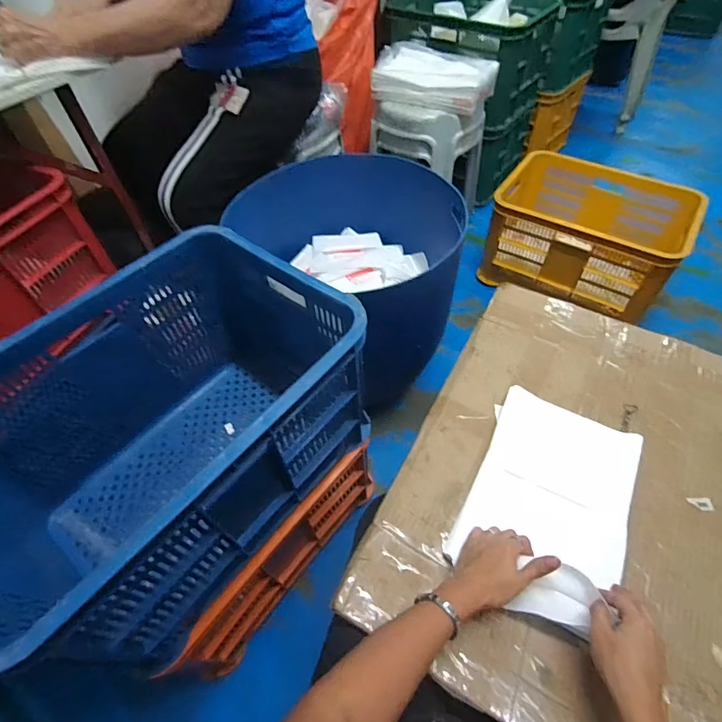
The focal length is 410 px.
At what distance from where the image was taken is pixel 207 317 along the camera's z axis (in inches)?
29.70

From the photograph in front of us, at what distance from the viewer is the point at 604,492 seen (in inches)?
23.58

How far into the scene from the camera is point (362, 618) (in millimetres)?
499

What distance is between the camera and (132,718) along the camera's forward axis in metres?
0.731

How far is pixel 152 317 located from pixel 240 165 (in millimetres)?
507

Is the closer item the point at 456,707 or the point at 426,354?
the point at 456,707

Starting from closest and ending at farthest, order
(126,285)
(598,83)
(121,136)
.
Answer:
1. (126,285)
2. (121,136)
3. (598,83)

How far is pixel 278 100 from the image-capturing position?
3.194ft

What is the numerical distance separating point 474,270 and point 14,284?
122.8cm

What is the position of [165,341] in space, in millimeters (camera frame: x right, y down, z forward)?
(-343, -35, 725)

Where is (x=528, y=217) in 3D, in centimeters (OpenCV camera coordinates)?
(47.7, -40.7, 117.2)

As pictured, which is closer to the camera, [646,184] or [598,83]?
[646,184]

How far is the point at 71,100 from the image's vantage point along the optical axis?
2.622 ft

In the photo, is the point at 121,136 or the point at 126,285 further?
the point at 121,136

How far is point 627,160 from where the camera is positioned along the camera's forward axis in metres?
1.953

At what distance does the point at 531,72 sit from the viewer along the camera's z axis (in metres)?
1.357

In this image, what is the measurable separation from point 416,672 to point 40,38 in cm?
105.0

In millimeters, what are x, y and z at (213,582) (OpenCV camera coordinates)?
(-198, 297, 554)

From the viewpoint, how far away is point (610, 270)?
114.4cm

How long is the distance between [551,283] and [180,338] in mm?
1049

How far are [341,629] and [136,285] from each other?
570mm

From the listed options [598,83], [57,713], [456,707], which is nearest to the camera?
[456,707]

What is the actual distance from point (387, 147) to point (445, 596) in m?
1.177
